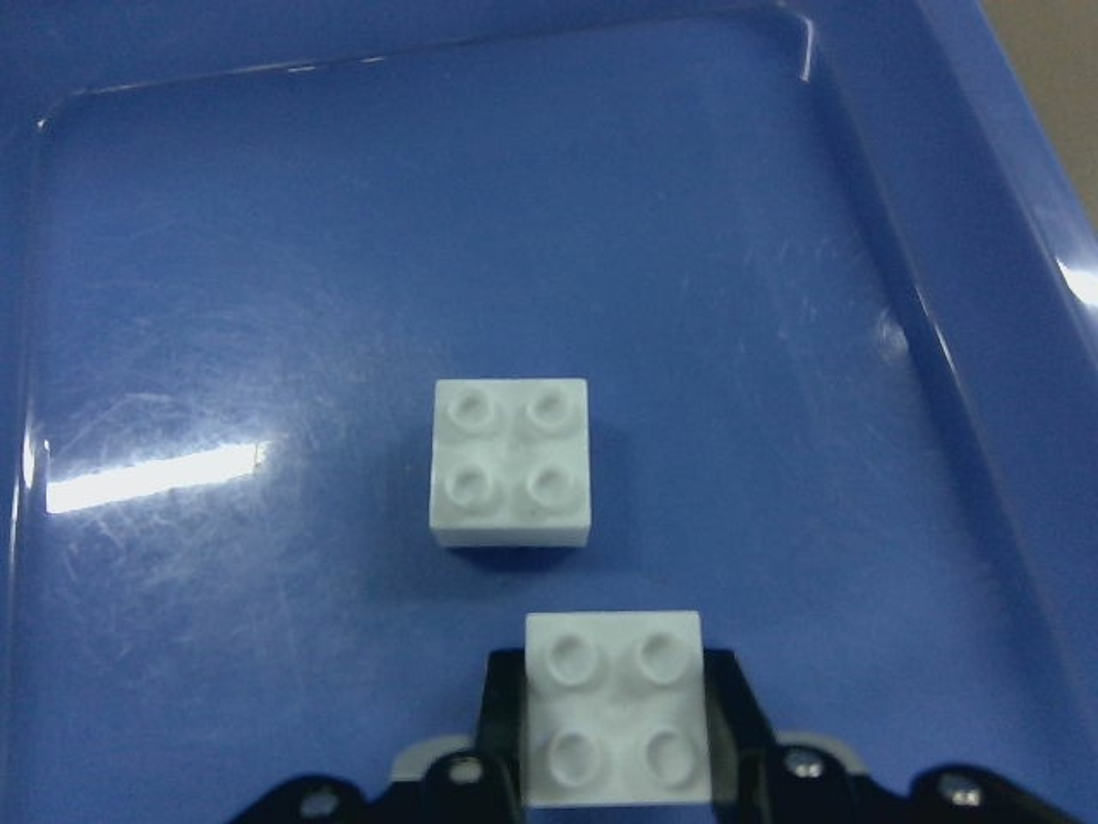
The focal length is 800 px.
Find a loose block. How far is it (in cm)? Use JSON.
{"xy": [512, 460], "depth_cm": 16.2}
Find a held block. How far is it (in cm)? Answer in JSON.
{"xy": [616, 730], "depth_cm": 13.9}
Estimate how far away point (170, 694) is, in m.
0.164
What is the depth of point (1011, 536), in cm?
17.7
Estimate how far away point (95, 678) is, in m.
0.165
